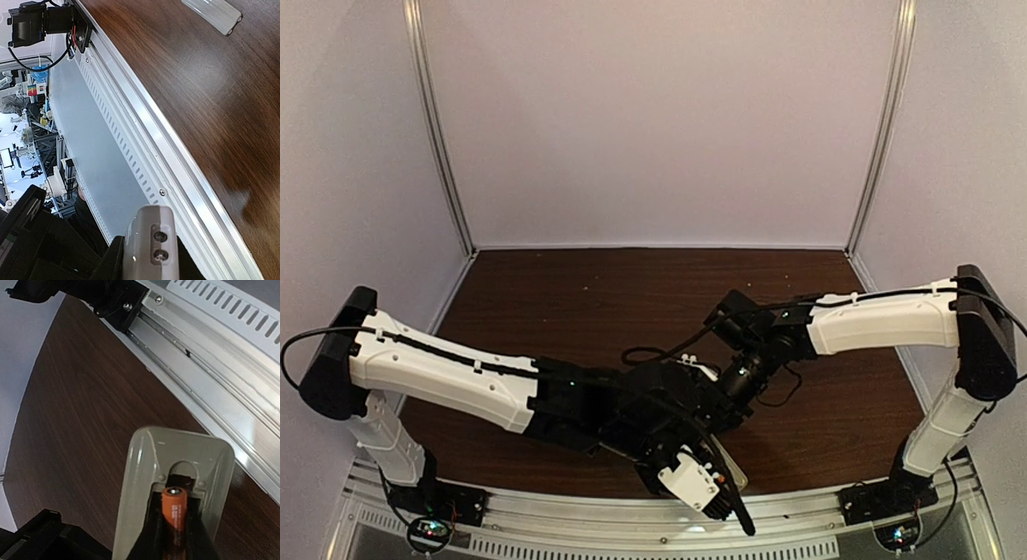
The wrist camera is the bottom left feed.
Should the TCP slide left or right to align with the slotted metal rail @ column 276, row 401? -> right
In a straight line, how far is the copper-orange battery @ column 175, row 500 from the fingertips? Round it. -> 2 cm
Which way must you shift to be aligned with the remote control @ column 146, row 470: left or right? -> left
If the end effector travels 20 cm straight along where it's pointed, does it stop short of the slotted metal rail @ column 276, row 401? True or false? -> false
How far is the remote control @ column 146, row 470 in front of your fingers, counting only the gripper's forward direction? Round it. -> 1 cm
